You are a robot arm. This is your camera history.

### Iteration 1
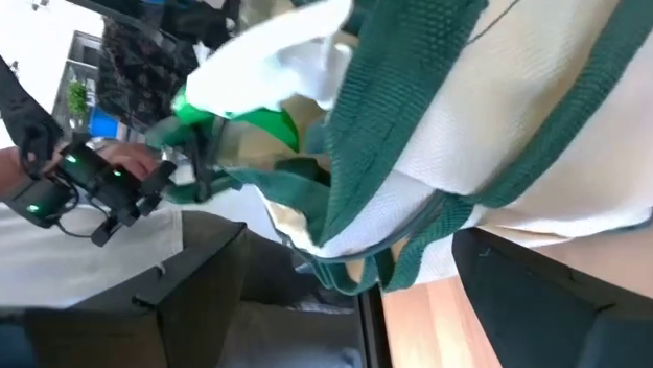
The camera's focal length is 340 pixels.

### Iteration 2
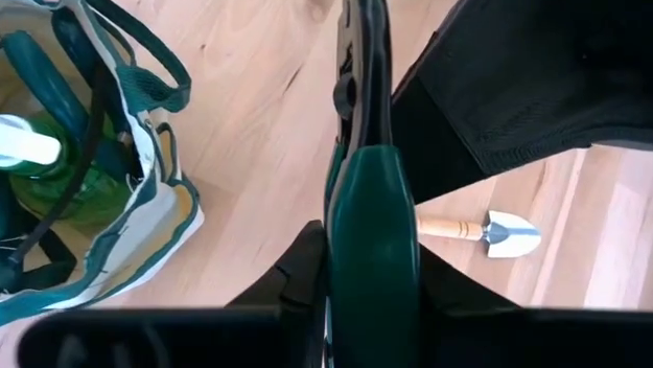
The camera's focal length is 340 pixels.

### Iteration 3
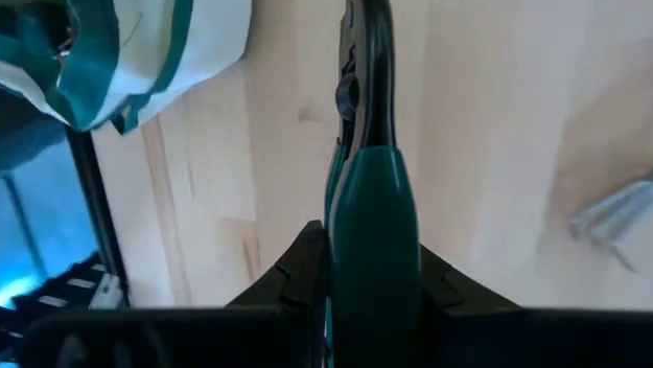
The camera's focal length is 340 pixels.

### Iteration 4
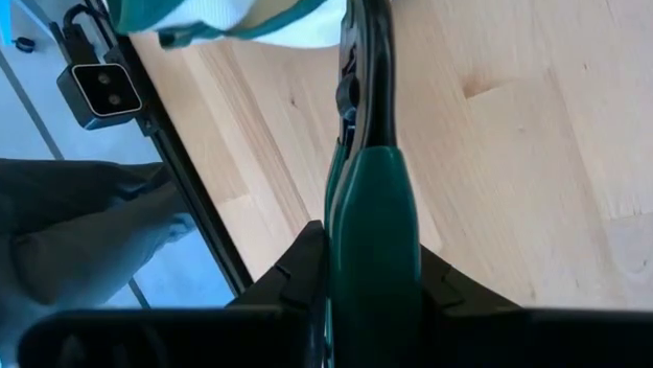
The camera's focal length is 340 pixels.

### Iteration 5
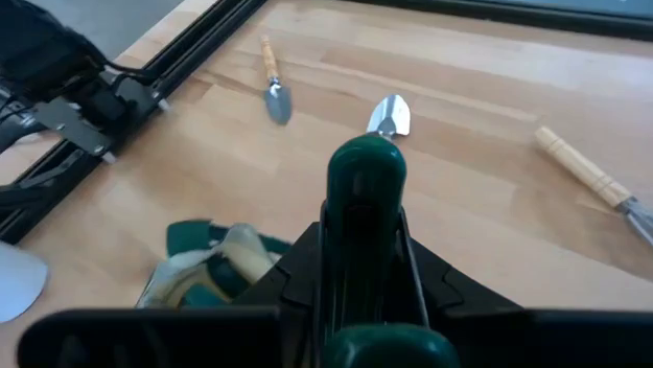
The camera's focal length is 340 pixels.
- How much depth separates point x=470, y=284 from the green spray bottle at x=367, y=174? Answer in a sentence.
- In this image, the green spray bottle at x=367, y=174 is behind point x=470, y=284 by roughly 0.02 m.
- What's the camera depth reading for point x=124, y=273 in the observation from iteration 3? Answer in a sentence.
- Seen from the camera, point x=124, y=273 in the observation from iteration 3 lies at a depth of 0.40 m.
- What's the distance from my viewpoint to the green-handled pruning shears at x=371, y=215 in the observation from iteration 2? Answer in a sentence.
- The camera's distance to the green-handled pruning shears at x=371, y=215 in the observation from iteration 2 comes out to 0.07 m.
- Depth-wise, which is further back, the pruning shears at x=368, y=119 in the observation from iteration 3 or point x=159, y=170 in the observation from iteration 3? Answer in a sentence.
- Of the pruning shears at x=368, y=119 in the observation from iteration 3 and point x=159, y=170 in the observation from iteration 3, the one sitting further away is point x=159, y=170 in the observation from iteration 3.
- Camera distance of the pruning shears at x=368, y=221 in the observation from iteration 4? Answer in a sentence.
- Looking through the camera, the pruning shears at x=368, y=221 in the observation from iteration 4 is about 0.07 m away.
